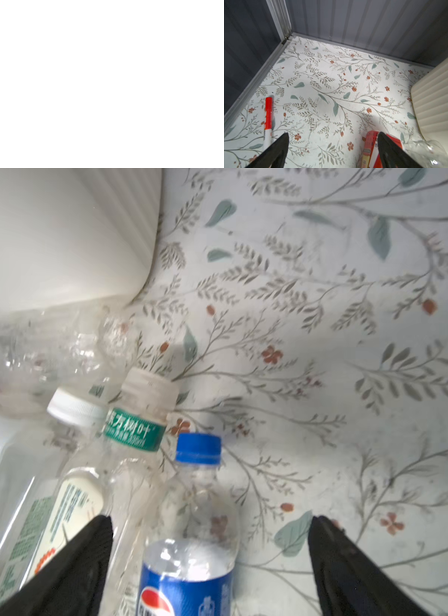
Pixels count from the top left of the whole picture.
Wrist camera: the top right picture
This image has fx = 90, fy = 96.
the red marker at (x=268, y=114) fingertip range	0.204 metres
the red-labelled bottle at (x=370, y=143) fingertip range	0.142 metres
